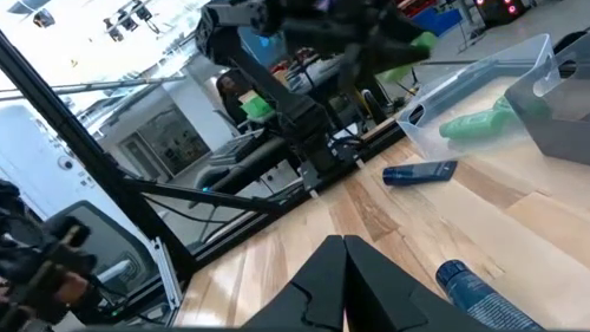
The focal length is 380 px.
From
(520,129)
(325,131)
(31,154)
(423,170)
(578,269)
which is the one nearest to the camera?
(578,269)

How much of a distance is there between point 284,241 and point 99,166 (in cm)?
36.3

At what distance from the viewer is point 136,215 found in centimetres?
73.5

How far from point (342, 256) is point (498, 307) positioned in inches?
9.48

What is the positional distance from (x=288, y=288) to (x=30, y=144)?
168.43 inches

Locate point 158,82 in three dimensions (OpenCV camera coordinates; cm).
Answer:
(-152.0, -93.2, 437.0)

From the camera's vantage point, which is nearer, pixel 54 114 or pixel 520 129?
pixel 520 129

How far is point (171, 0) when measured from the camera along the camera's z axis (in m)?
4.134

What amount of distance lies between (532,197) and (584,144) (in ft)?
0.219

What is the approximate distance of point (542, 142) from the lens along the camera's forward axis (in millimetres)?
406

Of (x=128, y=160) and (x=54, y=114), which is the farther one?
(x=128, y=160)

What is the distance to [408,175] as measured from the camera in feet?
1.808

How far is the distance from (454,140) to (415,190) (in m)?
0.088

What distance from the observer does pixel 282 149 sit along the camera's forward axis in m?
1.137

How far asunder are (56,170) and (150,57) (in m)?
1.501

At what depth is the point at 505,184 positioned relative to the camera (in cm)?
41.6

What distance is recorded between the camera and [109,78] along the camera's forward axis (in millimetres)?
4112

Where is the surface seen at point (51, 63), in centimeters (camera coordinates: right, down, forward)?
(-241.3, -101.3, 389.3)

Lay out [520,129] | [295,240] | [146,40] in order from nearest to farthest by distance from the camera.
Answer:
[520,129]
[295,240]
[146,40]

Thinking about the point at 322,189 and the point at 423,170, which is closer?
the point at 423,170

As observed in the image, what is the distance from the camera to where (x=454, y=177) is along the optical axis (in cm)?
49.3

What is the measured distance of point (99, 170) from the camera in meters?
0.702

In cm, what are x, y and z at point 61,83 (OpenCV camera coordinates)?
(-235.9, -83.2, 396.9)
